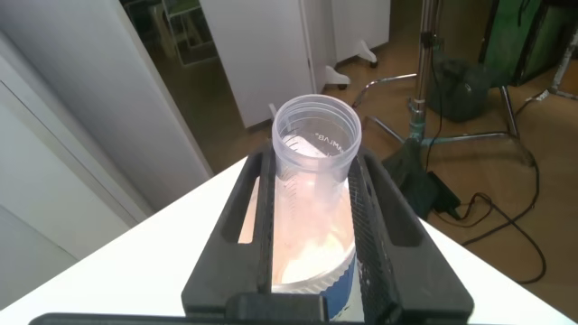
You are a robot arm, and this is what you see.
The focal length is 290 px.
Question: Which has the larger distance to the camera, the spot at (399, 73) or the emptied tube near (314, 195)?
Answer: spot at (399, 73)

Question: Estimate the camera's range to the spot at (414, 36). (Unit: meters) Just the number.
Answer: 1.94

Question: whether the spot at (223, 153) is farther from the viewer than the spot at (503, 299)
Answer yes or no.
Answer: Yes.

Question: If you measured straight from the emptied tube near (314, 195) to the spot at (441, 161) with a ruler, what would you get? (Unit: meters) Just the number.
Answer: 1.21

